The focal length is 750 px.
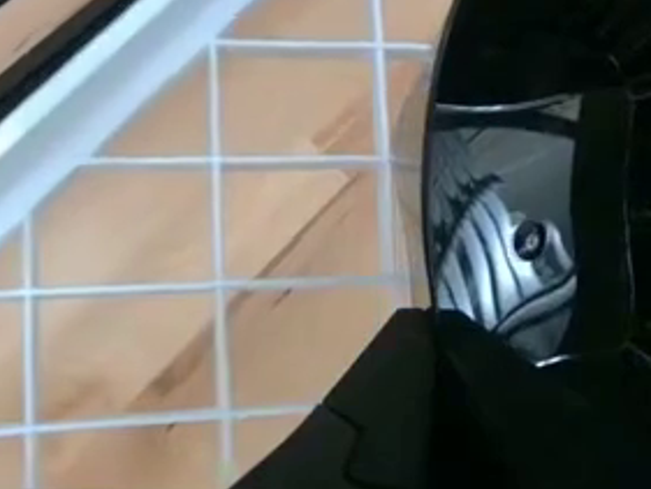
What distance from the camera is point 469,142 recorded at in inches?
5.07

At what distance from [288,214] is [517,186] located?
0.573 ft

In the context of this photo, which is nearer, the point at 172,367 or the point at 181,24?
the point at 181,24

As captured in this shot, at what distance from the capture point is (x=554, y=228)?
13.3 centimetres

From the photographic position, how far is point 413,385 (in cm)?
8.0

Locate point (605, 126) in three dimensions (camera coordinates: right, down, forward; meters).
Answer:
(0.052, -0.022, 0.136)

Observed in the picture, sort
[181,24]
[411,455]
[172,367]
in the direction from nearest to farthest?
[411,455] → [181,24] → [172,367]

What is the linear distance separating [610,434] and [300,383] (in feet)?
0.76

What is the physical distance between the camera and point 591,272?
0.14 meters

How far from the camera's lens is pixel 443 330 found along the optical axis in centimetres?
9.7

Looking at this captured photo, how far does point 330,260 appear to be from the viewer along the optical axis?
0.988 feet

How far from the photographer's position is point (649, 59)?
0.13 m

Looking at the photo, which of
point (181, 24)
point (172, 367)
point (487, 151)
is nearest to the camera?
point (487, 151)

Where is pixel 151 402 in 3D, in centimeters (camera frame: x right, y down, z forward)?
(-6.4, 5.8, 28.2)

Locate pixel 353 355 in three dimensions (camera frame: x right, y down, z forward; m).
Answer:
(0.011, 0.044, 0.299)

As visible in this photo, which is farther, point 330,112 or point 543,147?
point 330,112

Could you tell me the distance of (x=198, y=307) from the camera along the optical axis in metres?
0.29

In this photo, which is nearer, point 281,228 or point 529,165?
point 529,165

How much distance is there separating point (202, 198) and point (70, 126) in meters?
0.15

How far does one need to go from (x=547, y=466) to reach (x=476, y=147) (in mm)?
76

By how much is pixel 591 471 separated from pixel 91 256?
24.7cm

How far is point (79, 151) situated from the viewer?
5.87 inches

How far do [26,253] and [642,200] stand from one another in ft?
0.39
